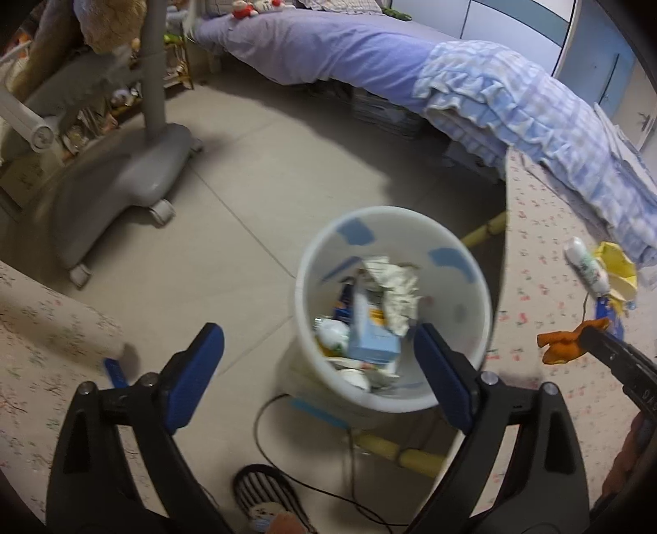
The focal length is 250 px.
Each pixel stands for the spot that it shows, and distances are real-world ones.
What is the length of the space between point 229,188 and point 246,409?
55.2 cm

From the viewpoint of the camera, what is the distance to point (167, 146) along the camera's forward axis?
0.587 m

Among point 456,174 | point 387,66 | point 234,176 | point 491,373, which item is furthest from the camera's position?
point 456,174

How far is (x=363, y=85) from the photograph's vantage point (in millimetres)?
585

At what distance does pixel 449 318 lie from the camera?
9.96 inches

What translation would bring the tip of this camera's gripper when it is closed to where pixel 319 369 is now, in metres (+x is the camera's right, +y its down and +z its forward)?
(0.001, 0.042, 0.033)

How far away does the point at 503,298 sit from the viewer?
0.636 feet

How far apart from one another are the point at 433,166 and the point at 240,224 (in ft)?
2.142

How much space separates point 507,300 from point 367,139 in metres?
0.770

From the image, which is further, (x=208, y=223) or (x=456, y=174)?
(x=456, y=174)

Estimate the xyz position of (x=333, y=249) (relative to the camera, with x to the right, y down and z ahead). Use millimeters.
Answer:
(14, -9, 246)

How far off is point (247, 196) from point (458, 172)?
2.339 ft

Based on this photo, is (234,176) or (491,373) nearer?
(491,373)

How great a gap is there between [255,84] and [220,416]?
1367 millimetres

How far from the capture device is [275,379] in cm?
42.7

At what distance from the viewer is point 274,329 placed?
47.7cm

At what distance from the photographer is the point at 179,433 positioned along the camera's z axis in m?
0.350

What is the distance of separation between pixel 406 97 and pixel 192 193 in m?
0.632

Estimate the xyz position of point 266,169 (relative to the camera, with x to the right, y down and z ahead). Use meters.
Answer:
(-0.151, -0.261, 0.698)

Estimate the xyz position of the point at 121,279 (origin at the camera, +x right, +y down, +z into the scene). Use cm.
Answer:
(-50.0, 5.2, 49.7)

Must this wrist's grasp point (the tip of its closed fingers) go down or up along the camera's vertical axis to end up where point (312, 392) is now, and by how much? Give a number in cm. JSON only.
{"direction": "down", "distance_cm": 14.9}

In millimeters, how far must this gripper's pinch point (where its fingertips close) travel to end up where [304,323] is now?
49

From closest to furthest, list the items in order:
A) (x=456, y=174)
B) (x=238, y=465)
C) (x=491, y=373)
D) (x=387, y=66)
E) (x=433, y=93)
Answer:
(x=491, y=373) → (x=238, y=465) → (x=433, y=93) → (x=387, y=66) → (x=456, y=174)

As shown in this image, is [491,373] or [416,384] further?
[416,384]

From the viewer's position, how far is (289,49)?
25.68 inches

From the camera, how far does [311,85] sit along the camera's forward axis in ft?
3.113

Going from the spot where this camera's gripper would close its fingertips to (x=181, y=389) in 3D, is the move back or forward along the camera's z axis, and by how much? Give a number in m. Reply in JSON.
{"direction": "back", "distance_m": 0.064}
